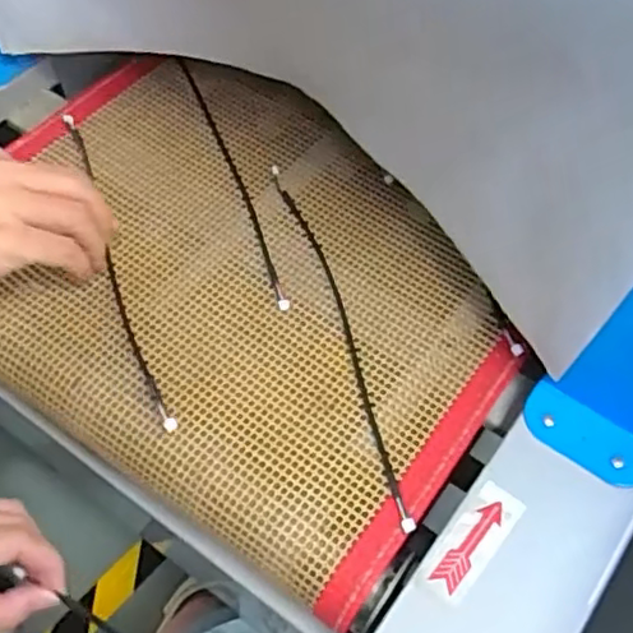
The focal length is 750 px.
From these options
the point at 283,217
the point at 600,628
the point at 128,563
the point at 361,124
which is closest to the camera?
the point at 361,124

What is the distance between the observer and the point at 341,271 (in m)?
0.510

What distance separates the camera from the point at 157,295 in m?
0.501

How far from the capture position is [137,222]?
1.733 feet

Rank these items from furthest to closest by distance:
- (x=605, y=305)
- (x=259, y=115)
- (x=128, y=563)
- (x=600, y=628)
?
(x=128, y=563), (x=600, y=628), (x=259, y=115), (x=605, y=305)

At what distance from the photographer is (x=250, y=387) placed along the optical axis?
1.526 feet

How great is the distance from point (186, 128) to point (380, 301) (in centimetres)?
20.5

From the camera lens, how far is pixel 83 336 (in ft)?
1.584

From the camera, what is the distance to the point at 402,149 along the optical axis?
0.465 m

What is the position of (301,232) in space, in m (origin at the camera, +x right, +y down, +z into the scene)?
(-0.010, -0.058, 0.529)

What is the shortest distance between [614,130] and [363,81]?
174mm

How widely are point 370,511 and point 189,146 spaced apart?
303mm

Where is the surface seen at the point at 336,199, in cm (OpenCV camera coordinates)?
(1.5, -8.4, 54.7)

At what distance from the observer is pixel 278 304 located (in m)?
0.493

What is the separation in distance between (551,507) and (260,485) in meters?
0.163

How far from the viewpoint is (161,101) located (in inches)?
23.27

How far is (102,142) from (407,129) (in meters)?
0.247

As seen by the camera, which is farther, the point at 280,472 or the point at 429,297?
the point at 429,297

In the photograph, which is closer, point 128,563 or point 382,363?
point 382,363

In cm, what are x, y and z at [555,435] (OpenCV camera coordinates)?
(13.9, 6.9, 42.8)

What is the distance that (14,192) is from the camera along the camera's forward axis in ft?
1.397

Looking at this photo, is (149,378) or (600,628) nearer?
(149,378)

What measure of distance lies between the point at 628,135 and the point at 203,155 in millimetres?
330
